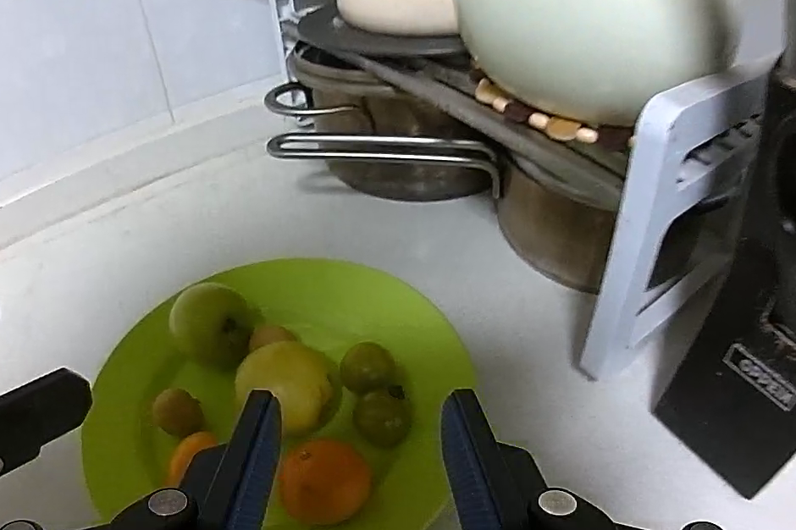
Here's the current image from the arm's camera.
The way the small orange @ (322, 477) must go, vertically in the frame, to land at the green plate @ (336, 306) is up.
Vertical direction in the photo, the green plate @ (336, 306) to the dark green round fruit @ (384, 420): down.
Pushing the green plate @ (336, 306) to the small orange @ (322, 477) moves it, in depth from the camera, closer
